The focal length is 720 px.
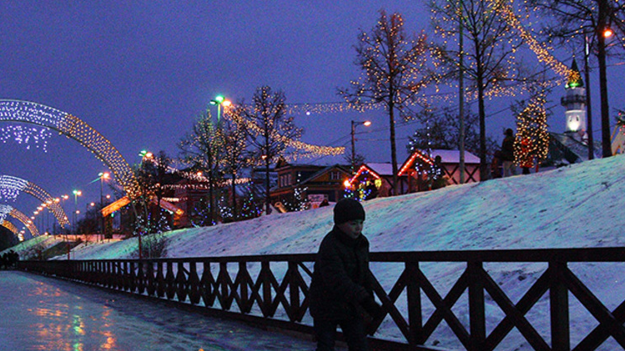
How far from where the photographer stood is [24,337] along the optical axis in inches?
452

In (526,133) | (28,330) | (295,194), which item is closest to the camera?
(28,330)

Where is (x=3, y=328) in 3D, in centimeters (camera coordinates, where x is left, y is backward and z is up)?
(560, -1303, -277)

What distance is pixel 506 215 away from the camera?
1784cm

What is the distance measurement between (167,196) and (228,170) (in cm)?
1571

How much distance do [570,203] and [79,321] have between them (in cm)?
1090

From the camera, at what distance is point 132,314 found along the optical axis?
1602 centimetres

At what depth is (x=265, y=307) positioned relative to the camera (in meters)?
12.2

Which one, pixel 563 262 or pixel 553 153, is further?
pixel 553 153

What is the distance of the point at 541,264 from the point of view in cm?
1080

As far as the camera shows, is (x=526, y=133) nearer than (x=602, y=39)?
No

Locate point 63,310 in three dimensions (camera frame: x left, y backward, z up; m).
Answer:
(6.03, -17.38, -3.27)

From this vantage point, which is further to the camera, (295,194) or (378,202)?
(295,194)

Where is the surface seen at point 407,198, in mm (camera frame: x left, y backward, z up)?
(-3650, -27755, -905)

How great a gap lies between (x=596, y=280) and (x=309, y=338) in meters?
4.04

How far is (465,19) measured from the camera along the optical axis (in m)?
32.3

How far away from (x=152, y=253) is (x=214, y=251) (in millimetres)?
3217

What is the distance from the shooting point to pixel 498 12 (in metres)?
32.1

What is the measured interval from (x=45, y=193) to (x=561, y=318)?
64465 mm

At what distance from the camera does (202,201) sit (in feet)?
220

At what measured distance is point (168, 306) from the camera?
1824 cm

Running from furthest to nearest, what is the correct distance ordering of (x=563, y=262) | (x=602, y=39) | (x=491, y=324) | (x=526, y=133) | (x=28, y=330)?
(x=526, y=133), (x=602, y=39), (x=28, y=330), (x=491, y=324), (x=563, y=262)

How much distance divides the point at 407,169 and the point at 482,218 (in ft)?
117
